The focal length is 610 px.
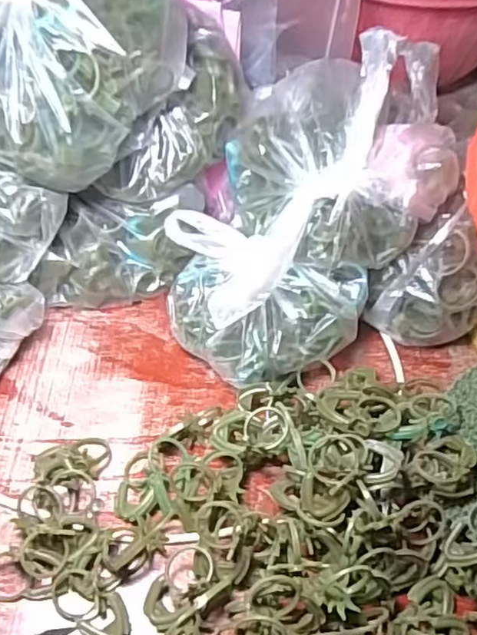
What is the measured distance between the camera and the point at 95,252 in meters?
0.36

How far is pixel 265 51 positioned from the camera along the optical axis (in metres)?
0.41

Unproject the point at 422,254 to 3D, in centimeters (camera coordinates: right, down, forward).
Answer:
(9.9, -2.9, 35.4)

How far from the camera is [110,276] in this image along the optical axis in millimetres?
367

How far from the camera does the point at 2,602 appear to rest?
0.826 feet

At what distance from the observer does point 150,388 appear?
34.1 centimetres

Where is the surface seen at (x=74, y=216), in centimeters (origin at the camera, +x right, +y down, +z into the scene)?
(-9.5, -5.3, 36.1)

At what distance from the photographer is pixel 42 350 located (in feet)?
1.15

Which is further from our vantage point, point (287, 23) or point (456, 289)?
point (287, 23)

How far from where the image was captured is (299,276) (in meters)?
0.34

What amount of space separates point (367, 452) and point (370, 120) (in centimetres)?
16.4

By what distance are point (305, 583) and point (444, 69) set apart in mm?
411

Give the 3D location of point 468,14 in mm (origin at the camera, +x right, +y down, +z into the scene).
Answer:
(154, -195, 483)

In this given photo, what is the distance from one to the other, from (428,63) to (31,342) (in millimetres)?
287

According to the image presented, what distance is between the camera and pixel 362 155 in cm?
33.5

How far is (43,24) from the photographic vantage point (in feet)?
0.94

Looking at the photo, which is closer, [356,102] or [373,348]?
[356,102]

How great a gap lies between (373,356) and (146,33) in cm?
20.9

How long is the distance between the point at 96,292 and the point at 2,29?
0.434ft

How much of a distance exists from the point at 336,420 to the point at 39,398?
16.3cm
